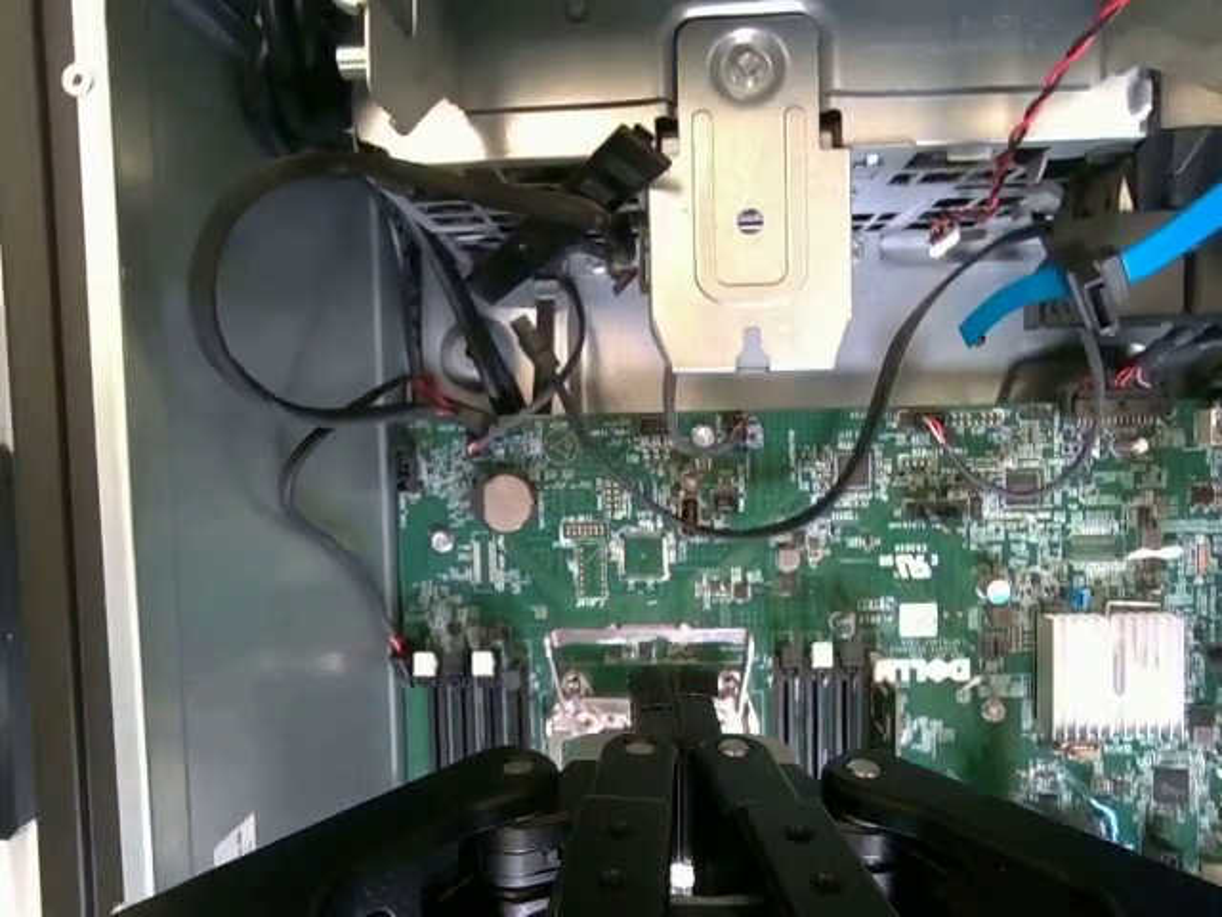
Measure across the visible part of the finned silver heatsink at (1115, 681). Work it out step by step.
True span ~ 4.1 cm
Edge pixels: (1112, 613), (1118, 731)
Span in the image = sqrt((1118 - 1112)**2 + (731 - 613)**2) = 118 px
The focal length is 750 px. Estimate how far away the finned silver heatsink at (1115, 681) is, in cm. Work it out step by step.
Distance from the camera = focal length * true span / span in the image = 750 * 4.1 / 118 = 26.1 cm
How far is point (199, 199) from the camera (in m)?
0.16
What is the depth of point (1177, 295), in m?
0.18
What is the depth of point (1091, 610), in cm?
25.9
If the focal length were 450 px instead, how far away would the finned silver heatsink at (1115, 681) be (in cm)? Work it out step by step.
Distance from the camera = focal length * true span / span in the image = 450 * 4.1 / 118 = 15.6 cm
